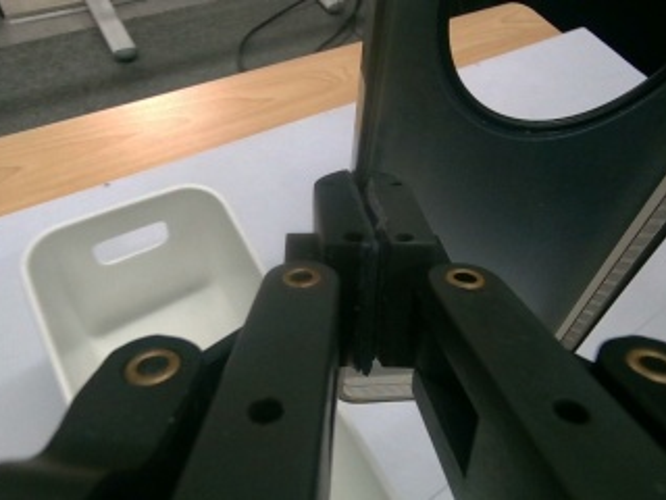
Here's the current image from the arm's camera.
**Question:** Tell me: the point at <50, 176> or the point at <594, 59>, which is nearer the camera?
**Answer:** the point at <50, 176>

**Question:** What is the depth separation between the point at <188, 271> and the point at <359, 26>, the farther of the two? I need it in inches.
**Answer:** about 52.0 inches

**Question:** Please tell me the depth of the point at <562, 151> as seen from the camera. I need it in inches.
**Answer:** about 5.0 inches

